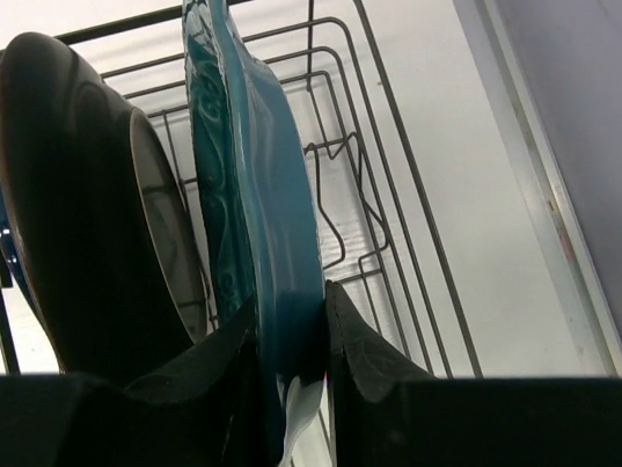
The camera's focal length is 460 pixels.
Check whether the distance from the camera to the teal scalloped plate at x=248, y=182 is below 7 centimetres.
no
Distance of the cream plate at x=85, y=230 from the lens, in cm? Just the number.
16.4
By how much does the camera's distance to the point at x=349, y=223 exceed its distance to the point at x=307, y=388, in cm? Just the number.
26.4
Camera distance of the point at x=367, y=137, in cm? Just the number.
39.0
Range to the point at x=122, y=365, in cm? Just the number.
16.8
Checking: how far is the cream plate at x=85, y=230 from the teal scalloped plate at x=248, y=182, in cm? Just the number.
8.7
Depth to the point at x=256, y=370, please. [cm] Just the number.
8.9
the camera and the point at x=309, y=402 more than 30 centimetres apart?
no
